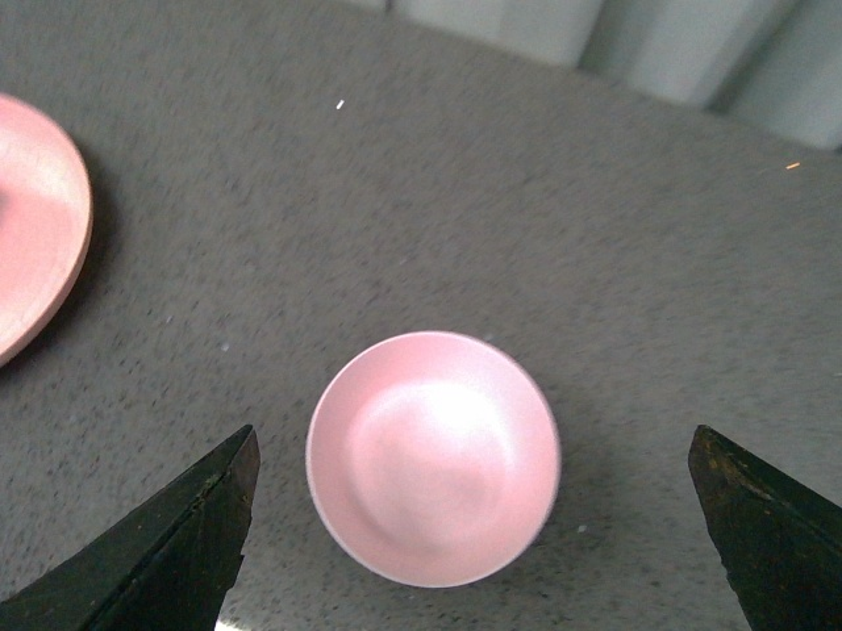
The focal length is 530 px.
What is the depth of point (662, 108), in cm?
42.2
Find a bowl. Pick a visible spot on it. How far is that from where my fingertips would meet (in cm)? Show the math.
Where the fingertips would meet: at (462, 439), depth ~ 10.0 cm
Bowl: at (434, 447), depth ~ 29.5 cm
Forward = object depth - fingertip depth = 29.5 - 10.0 = 19.5 cm
Right of the fingertips ~ 0.0 cm
Down from the fingertips ~ 4.8 cm
Distance = sqrt(forward**2 + right**2 + down**2) = sqrt(19.5**2 + 0.0**2 + 4.8**2) = 20.1 cm
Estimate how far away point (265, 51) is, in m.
0.422
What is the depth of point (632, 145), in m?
0.403
